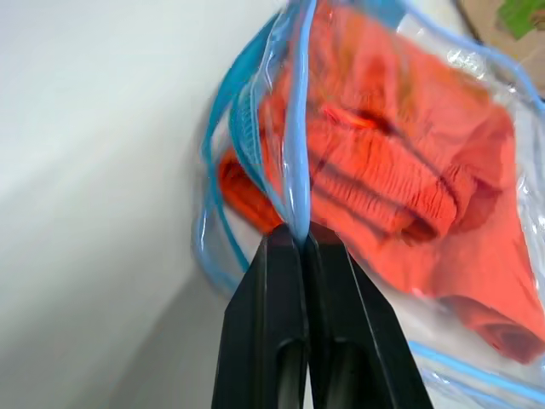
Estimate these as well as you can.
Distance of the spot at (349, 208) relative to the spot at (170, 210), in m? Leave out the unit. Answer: 0.074
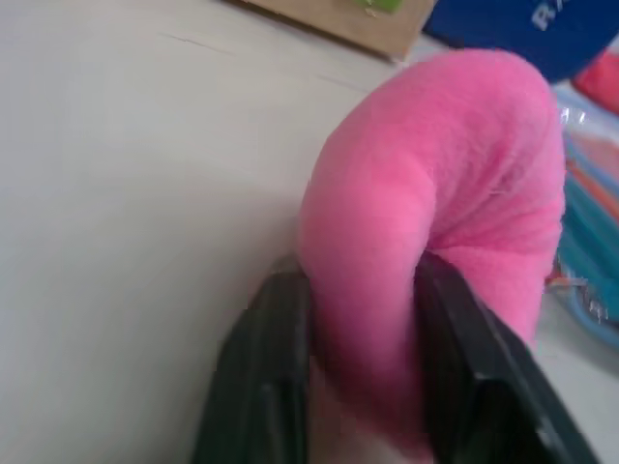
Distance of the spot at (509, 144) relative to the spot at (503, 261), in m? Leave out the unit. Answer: 0.029
